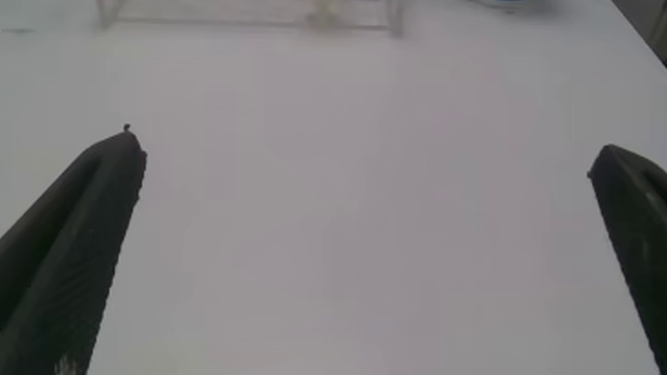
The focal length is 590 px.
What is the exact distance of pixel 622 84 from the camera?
427 mm

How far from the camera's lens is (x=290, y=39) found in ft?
1.490

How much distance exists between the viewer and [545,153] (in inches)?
14.30

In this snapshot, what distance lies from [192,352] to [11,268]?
178 mm

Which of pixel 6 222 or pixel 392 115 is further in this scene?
pixel 392 115

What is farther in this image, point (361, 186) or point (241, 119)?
point (241, 119)

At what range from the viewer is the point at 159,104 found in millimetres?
384

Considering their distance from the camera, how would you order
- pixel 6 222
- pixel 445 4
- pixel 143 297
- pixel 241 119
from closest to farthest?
pixel 143 297 < pixel 6 222 < pixel 241 119 < pixel 445 4

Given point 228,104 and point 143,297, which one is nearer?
point 143,297

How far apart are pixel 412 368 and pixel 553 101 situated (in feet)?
0.782

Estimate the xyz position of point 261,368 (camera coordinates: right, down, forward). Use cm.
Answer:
(-3.0, 7.5, 24.5)

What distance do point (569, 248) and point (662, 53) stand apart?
1611 mm

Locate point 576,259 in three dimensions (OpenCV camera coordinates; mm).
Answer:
(122, 36, 300)

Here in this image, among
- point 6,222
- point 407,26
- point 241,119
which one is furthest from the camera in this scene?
point 407,26

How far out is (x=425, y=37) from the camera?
46.5cm

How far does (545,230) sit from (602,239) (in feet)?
0.095

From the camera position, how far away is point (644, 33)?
1577mm

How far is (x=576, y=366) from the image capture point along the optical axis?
0.254 metres

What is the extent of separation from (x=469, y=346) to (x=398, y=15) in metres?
0.289

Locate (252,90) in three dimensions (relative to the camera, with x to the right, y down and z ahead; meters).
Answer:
(-0.055, -0.066, 0.401)

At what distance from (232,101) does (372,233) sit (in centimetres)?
14.6

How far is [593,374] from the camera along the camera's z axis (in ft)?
0.824

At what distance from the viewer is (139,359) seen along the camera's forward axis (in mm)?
247
